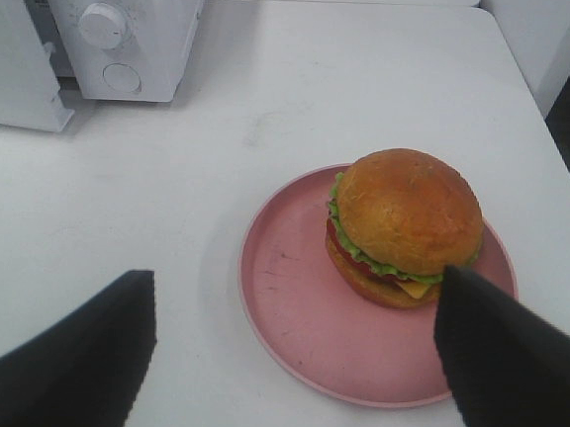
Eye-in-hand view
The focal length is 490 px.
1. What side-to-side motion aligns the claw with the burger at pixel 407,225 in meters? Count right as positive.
+0.075
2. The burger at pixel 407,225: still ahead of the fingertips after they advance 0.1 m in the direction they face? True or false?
True
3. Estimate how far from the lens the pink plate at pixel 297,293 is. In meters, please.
0.386
